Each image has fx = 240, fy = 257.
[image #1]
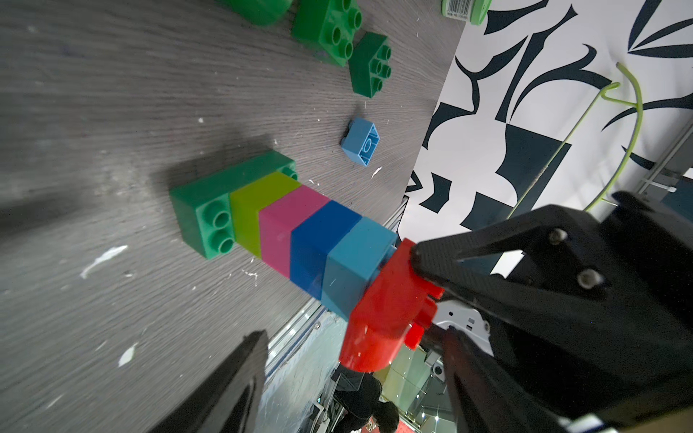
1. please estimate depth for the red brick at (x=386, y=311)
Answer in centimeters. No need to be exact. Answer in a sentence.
From where the picture was taken, the red brick at (x=386, y=311) is about 9 cm away.
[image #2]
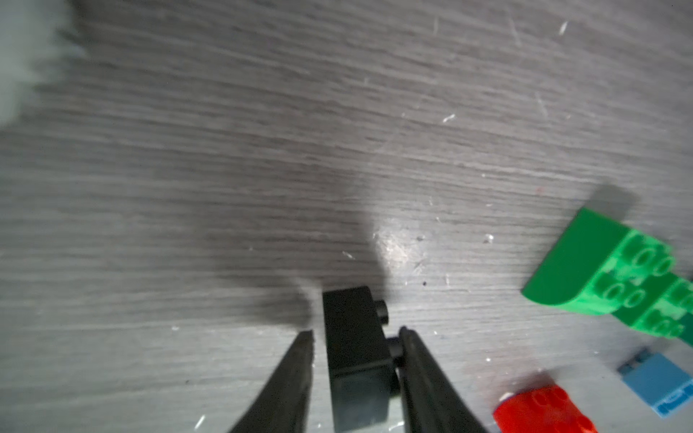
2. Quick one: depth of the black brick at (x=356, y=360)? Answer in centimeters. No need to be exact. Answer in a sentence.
Relative to the camera, the black brick at (x=356, y=360) sits at a depth of 7 cm.
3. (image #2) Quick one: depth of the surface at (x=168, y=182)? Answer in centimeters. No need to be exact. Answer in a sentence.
The estimated depth of the surface at (x=168, y=182) from the camera is 7 cm.
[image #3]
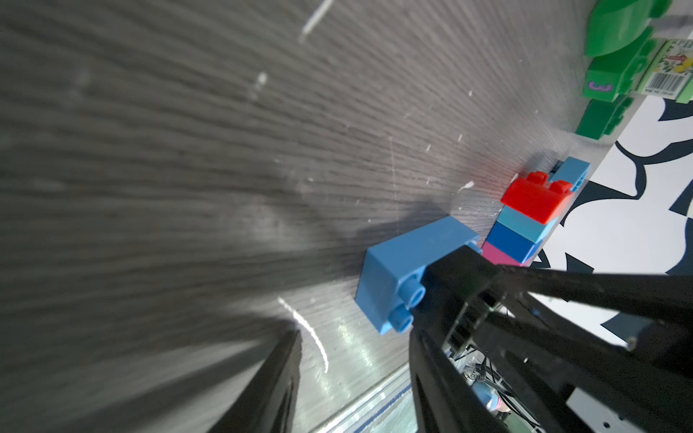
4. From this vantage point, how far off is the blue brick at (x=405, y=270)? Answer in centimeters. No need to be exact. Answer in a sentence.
The camera is separated from the blue brick at (x=405, y=270) by 9 cm.
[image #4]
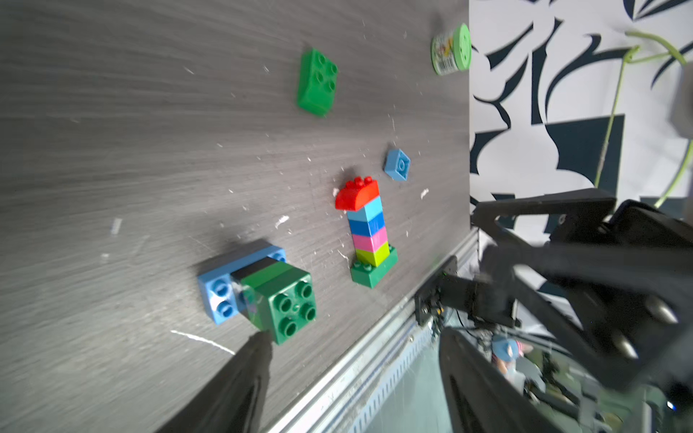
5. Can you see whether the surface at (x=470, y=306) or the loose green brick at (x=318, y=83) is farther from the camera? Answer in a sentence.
In this photo, of the surface at (x=470, y=306) and the loose green brick at (x=318, y=83), the more distant one is the surface at (x=470, y=306).
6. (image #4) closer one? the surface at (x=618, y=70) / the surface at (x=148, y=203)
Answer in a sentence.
Checking the surface at (x=618, y=70) against the surface at (x=148, y=203), the one with less depth is the surface at (x=148, y=203).
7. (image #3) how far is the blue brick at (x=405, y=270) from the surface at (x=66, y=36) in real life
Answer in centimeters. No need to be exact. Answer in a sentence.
The blue brick at (x=405, y=270) lies at a distance from the surface at (x=66, y=36) of about 9 cm.
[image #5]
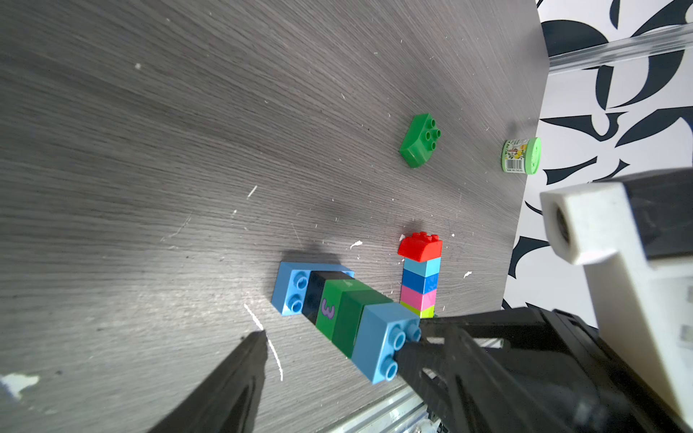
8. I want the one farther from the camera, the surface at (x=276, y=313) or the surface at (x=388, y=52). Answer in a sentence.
Between the surface at (x=388, y=52) and the surface at (x=276, y=313), the one that lies farther from the camera is the surface at (x=388, y=52).
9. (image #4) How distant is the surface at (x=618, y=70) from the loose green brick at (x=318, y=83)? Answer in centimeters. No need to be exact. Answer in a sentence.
The actual distance between the loose green brick at (x=318, y=83) and the surface at (x=618, y=70) is close to 68 cm.
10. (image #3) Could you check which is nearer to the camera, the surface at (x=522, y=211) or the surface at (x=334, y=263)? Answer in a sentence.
Between the surface at (x=334, y=263) and the surface at (x=522, y=211), the nearer to the camera turns out to be the surface at (x=334, y=263).
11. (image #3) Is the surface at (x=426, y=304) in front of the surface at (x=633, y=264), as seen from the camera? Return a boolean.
True
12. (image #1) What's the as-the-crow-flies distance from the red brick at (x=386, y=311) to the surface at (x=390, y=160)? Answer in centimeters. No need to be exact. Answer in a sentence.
The distance separating the red brick at (x=386, y=311) and the surface at (x=390, y=160) is roughly 34 cm.
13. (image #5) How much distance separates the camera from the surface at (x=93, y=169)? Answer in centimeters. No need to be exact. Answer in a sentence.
The surface at (x=93, y=169) has a depth from the camera of 11 cm.
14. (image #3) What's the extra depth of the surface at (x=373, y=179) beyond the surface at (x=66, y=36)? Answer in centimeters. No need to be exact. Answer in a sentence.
Seen from the camera, the surface at (x=373, y=179) lies further off than the surface at (x=66, y=36) by about 5 cm.
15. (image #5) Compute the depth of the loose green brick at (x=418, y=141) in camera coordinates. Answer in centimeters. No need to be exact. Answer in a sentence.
The loose green brick at (x=418, y=141) is at a depth of 26 cm.
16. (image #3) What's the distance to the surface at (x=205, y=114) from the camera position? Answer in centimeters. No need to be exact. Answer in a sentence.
The distance between the lens and the surface at (x=205, y=114) is 4 cm.
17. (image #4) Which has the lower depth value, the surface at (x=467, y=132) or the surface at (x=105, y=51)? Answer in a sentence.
Comparing the surface at (x=467, y=132) with the surface at (x=105, y=51), the nearer to the camera is the surface at (x=105, y=51).
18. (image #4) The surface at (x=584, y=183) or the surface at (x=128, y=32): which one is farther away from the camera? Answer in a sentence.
For the surface at (x=584, y=183) versus the surface at (x=128, y=32), the deeper object is the surface at (x=584, y=183).
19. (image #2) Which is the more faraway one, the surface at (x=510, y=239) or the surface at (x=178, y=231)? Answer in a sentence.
Of the surface at (x=510, y=239) and the surface at (x=178, y=231), the one sitting further away is the surface at (x=510, y=239).
